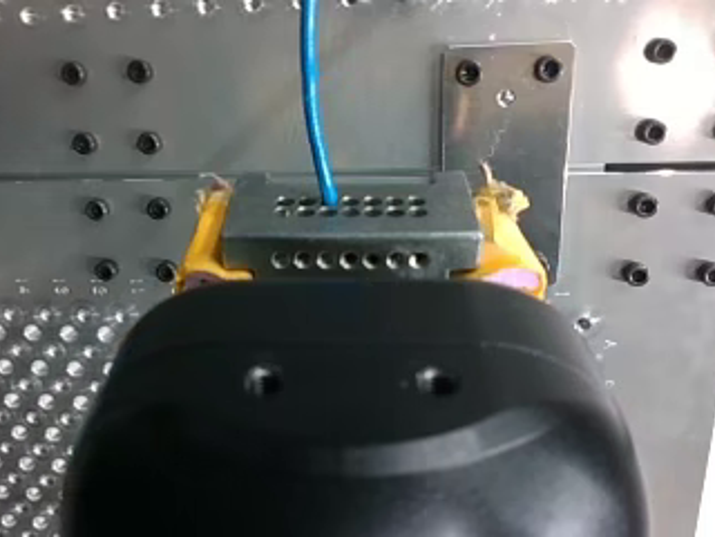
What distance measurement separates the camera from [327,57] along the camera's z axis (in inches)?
11.17

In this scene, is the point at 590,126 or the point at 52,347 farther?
the point at 52,347

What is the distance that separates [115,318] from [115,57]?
13.1cm

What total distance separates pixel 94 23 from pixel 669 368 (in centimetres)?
30.3

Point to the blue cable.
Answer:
(313, 101)

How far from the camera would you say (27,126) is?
12.14 inches

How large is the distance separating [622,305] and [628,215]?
0.140 ft

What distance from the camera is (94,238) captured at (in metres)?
0.327

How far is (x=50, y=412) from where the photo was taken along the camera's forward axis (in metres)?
0.372

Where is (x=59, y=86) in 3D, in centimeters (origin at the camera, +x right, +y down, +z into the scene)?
(-13.5, -8.2, 29.9)

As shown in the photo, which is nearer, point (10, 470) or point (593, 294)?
point (593, 294)

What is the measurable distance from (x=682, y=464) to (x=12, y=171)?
358 millimetres

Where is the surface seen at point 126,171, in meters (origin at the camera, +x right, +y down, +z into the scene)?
(-0.109, -0.046, 0.312)

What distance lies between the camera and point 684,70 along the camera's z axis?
271mm

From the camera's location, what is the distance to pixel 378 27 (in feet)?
0.909

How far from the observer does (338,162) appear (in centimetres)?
30.0

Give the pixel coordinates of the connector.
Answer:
(354, 220)

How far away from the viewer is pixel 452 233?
0.408ft

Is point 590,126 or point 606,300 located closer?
point 590,126
